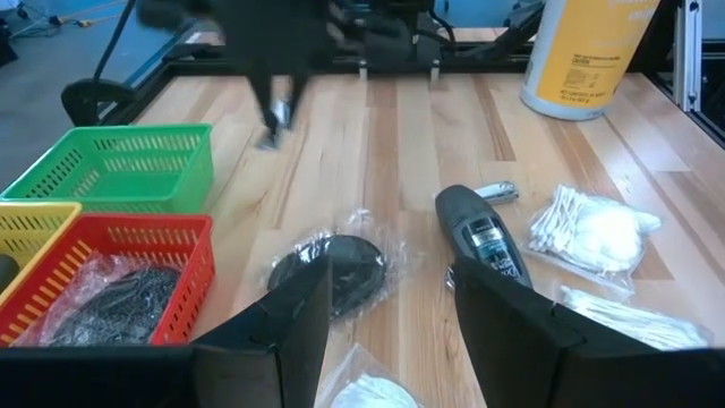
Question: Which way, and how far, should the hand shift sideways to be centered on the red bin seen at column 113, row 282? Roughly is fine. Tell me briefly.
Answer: Should be 8 inches left.

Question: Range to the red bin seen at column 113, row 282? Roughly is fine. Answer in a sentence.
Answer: The red bin seen at column 113, row 282 sits about 11 inches away.

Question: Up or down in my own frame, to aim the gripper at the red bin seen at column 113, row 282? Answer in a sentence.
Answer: To aim directly at the red bin seen at column 113, row 282, the end effector must shift, in its own frame, down.

